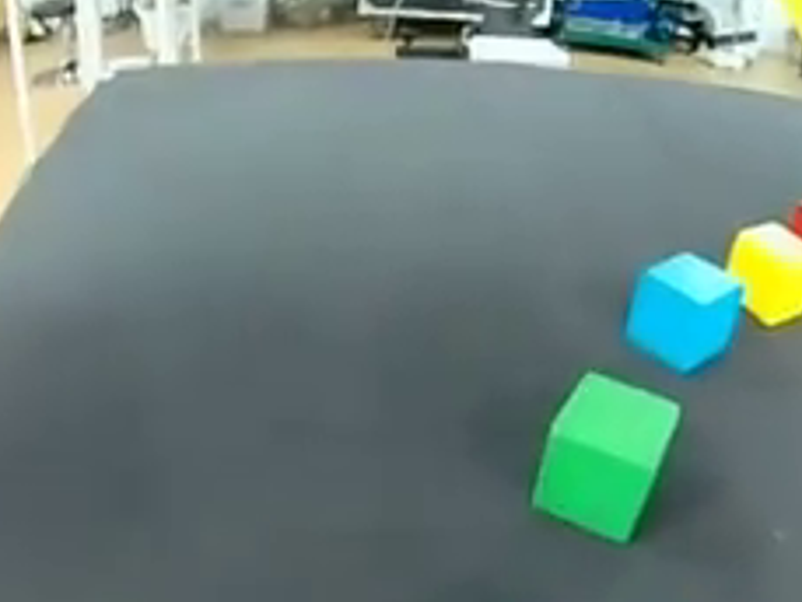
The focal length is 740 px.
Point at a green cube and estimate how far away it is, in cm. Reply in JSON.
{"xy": [614, 428], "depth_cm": 19.1}
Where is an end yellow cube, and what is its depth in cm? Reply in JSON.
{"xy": [779, 271], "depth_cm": 28.2}
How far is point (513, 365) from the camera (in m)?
0.257
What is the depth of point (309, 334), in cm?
26.1
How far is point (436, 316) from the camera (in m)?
0.276
